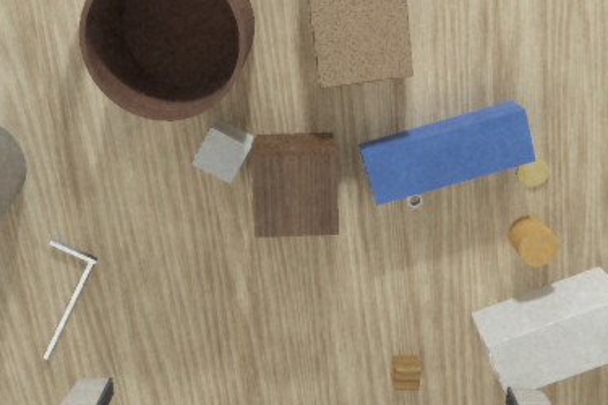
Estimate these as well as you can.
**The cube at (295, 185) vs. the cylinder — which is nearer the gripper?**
the cube

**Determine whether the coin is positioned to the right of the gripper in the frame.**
yes

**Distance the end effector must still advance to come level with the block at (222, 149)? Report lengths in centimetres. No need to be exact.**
25 centimetres

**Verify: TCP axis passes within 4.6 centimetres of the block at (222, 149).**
no

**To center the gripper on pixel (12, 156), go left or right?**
left

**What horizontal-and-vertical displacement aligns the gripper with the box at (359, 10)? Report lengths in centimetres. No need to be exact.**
2 centimetres to the right; 5 centimetres up

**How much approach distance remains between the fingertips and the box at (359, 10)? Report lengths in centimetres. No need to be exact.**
25 centimetres

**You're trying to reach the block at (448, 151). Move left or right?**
right

